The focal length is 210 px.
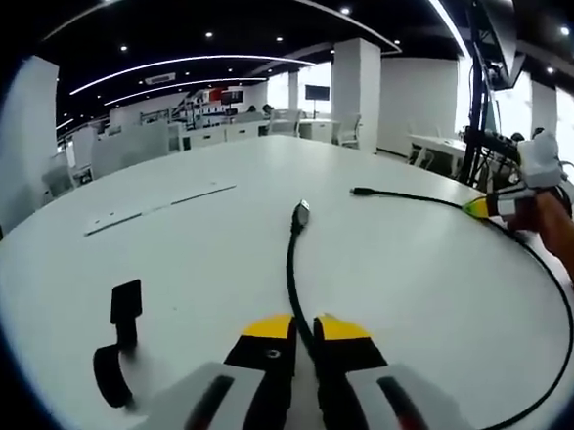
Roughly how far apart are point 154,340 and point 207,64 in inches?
268.22

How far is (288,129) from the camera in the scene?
8.252ft

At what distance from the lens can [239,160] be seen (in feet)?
1.734

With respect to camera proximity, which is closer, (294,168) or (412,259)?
(412,259)

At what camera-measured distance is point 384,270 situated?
0.523 feet

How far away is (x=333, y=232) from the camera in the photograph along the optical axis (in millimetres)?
217

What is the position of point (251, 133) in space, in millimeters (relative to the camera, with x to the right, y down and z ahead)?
(-425, -963, 2286)

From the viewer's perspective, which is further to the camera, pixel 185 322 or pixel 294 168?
pixel 294 168

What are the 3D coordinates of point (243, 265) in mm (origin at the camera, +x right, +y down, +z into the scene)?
(-38, 44, 175)

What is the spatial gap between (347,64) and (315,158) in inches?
167.97

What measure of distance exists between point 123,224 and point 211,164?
0.304 metres

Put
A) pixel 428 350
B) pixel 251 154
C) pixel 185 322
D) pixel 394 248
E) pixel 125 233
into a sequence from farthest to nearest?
pixel 251 154 → pixel 125 233 → pixel 394 248 → pixel 185 322 → pixel 428 350

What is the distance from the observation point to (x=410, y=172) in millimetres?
422

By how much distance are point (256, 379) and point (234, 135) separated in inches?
94.05

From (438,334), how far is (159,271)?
238mm

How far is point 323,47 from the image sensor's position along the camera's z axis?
157.60 inches

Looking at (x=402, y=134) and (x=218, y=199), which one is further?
(x=402, y=134)

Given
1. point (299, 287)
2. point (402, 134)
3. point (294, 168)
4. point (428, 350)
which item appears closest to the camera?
point (428, 350)

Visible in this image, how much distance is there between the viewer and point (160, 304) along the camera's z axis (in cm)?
13.1

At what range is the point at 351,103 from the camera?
143.05 inches

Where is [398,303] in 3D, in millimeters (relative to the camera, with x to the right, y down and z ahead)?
(82, 66, 126)

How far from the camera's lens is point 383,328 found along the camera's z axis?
11.0cm

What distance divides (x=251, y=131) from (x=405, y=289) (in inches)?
95.98
